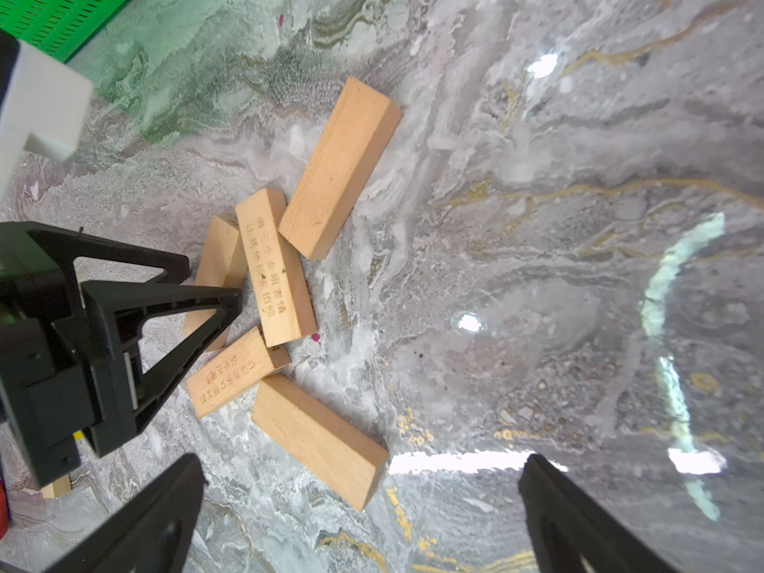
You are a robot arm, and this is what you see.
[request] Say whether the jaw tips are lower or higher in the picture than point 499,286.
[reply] lower
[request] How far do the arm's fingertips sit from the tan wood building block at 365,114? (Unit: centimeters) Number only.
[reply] 12.7
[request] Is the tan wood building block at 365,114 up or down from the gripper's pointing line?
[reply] up
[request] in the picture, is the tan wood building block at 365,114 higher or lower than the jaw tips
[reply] higher
